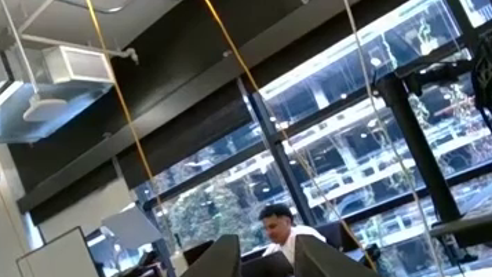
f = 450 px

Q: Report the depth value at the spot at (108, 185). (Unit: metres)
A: approximately 4.00 meters
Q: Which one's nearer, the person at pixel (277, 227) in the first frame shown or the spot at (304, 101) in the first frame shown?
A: the person at pixel (277, 227) in the first frame shown
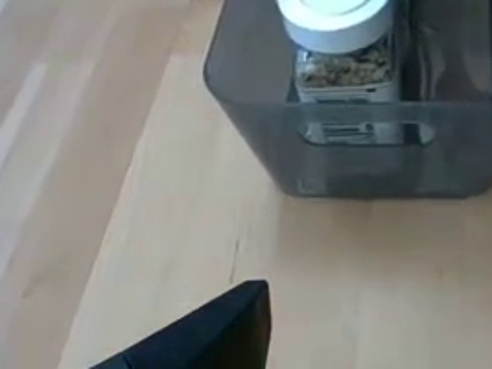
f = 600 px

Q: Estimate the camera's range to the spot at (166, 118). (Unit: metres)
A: approximately 0.37 meters
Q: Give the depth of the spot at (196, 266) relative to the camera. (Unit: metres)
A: approximately 0.31 meters
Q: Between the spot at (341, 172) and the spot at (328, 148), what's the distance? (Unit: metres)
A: approximately 0.02 meters
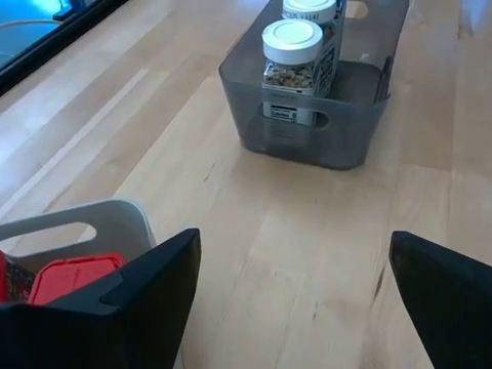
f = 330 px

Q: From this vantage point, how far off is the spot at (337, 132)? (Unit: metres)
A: approximately 0.26 meters
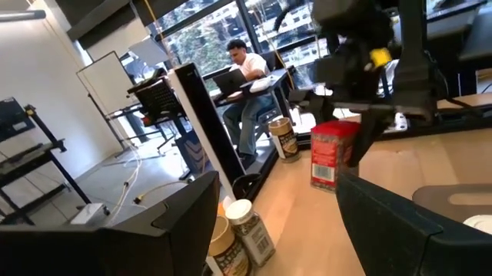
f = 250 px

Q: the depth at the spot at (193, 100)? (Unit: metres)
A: approximately 1.34 meters
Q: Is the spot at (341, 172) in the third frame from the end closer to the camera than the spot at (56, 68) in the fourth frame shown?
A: yes
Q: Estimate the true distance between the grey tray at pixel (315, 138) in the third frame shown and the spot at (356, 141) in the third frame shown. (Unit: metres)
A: approximately 0.03 meters
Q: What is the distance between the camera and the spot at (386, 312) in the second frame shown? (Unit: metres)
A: approximately 0.27 meters
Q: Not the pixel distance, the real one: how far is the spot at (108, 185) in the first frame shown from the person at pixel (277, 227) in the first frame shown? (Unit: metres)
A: approximately 1.84 meters
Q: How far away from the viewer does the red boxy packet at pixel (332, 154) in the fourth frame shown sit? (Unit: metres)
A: approximately 0.30 meters
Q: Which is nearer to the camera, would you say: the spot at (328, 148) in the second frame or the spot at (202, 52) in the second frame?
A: the spot at (328, 148) in the second frame
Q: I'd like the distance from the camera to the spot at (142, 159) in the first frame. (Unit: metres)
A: approximately 3.87 meters
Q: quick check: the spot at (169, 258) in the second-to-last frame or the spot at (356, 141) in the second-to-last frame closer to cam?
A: the spot at (169, 258) in the second-to-last frame
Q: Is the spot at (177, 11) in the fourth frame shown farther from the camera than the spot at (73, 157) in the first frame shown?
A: no
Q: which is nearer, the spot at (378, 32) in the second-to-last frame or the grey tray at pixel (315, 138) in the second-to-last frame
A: the grey tray at pixel (315, 138) in the second-to-last frame
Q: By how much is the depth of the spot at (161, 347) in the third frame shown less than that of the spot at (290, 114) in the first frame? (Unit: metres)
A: 3.33 meters
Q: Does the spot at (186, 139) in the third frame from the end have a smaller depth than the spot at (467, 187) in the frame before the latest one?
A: no
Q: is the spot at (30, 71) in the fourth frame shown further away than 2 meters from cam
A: yes
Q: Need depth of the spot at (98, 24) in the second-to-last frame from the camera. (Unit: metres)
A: approximately 0.53 meters
